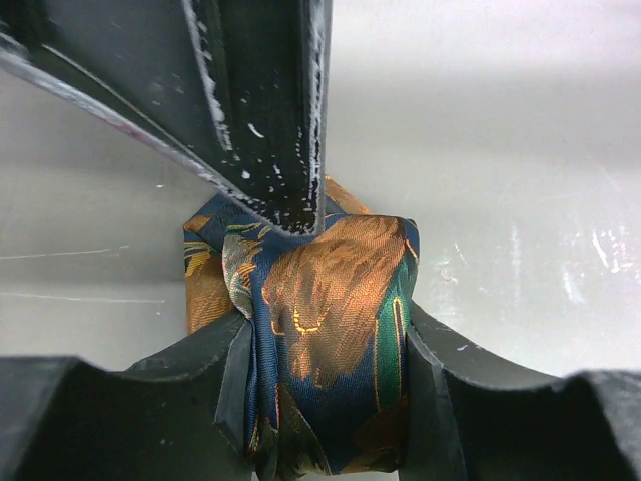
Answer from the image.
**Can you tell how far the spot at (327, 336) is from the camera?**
95 millimeters

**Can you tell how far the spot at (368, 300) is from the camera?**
96 millimeters

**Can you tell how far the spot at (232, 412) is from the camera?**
87 millimeters

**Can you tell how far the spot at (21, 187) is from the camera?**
161 millimeters

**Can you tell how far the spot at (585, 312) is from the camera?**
163 millimeters

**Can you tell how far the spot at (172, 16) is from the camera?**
72 millimeters

